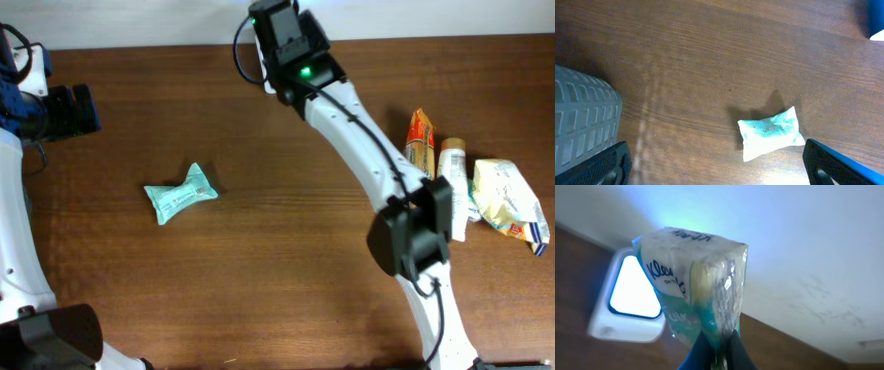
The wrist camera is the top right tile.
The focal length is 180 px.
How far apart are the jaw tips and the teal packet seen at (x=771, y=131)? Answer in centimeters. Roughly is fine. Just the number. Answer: 27
